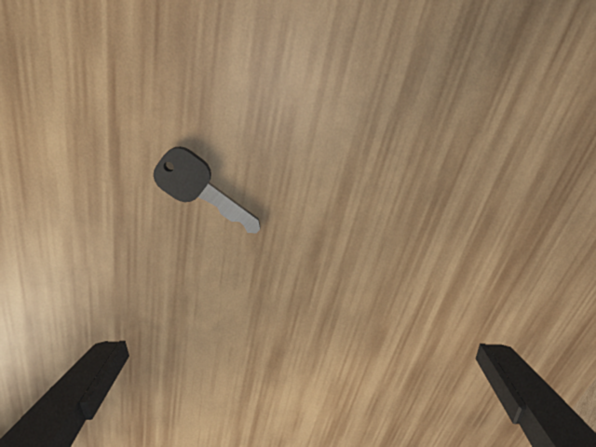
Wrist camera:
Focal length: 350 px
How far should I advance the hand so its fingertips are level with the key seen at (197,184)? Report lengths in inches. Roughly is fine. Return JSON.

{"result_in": 2}

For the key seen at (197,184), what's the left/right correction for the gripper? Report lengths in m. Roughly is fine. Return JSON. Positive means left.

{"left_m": 0.04}

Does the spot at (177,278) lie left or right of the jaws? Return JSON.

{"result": "left"}

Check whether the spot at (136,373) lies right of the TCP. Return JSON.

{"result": false}

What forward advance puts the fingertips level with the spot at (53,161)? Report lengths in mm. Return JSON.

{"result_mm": 51}

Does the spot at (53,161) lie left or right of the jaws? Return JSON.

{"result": "left"}

